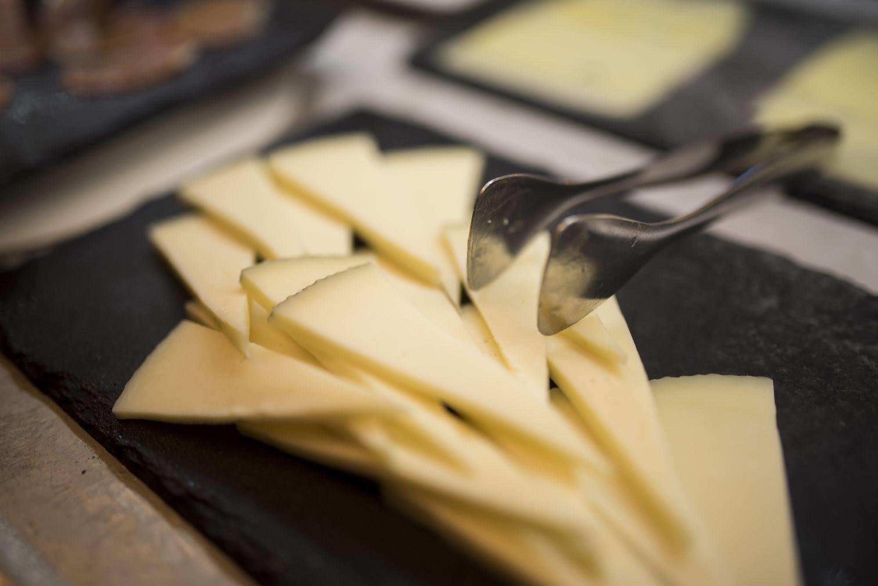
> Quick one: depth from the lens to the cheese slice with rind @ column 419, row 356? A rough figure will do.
Depth: 23cm.
